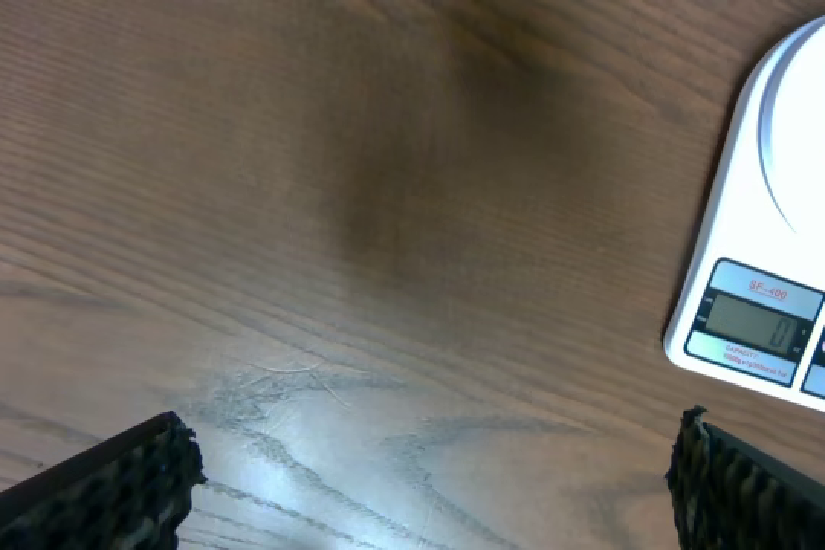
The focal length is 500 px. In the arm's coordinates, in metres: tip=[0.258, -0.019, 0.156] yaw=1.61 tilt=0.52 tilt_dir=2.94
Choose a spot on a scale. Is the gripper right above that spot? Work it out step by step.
Scale: at (798, 318)
Going straight down, the gripper lands at: (393, 354)
Gap right in the image: about 0.216 m
Gap up in the image: about 0.021 m
Image right, in the arm's axes = (cos(yaw), sin(yaw)) = (cos(1.61), sin(1.61)) = (-0.039, 0.999)
Image up, in the arm's axes = (-sin(yaw), cos(yaw)) = (-0.999, -0.039)
Move = gap right * image right + gap up * image up = 0.216 * (-0.039, 0.999) + 0.021 * (-0.999, -0.039) = (-0.029, 0.215) m
New position = tip + move = (0.258, -0.019) + (-0.029, 0.215) = (0.229, 0.196) m
Distance to move = sqrt((-0.029)^2 + 0.215^2) = 0.217 m
Lined up (within 0.02 m)? 0.217 >= 0.02, so no
